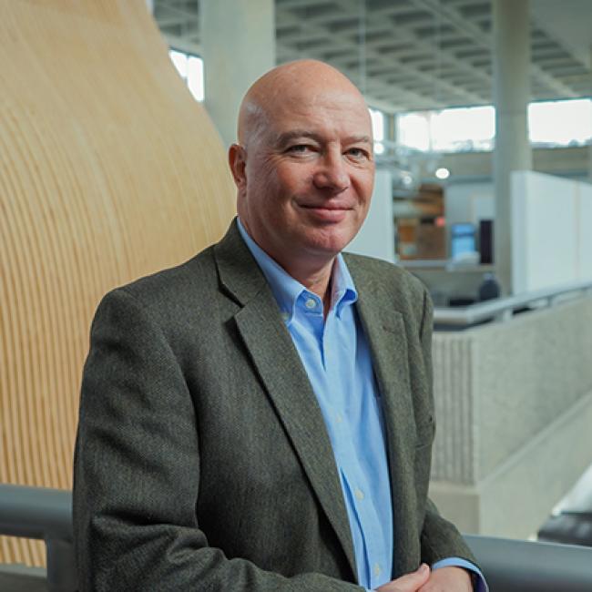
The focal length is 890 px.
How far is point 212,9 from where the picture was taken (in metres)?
8.18

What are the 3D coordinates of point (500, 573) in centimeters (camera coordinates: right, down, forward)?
(29, 40, 127)

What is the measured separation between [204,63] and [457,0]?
1074 cm

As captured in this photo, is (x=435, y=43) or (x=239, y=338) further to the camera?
(x=435, y=43)

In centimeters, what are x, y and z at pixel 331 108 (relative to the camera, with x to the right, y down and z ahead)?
(5, -26, 124)

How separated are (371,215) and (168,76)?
2.14 meters

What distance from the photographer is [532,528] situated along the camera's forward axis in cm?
559

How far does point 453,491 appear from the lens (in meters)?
4.72

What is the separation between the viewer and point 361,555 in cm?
127

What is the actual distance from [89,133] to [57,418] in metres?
0.97

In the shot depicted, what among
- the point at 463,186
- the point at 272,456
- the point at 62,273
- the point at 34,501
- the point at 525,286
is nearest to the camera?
the point at 272,456

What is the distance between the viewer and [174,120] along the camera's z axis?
3.52 metres

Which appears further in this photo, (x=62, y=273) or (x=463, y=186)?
(x=463, y=186)

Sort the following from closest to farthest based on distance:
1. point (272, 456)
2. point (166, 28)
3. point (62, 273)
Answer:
point (272, 456)
point (62, 273)
point (166, 28)

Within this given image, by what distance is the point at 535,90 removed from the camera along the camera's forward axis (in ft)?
94.6

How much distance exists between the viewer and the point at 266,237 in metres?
1.30

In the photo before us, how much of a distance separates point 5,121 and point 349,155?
5.86 ft

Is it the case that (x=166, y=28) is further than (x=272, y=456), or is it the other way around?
(x=166, y=28)

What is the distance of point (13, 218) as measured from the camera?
8.75 ft

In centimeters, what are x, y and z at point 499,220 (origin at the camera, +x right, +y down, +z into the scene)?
(350, -129, 1523)

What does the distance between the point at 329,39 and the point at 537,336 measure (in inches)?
651

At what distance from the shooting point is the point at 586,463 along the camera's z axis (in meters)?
6.98

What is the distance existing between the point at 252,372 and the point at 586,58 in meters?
23.3
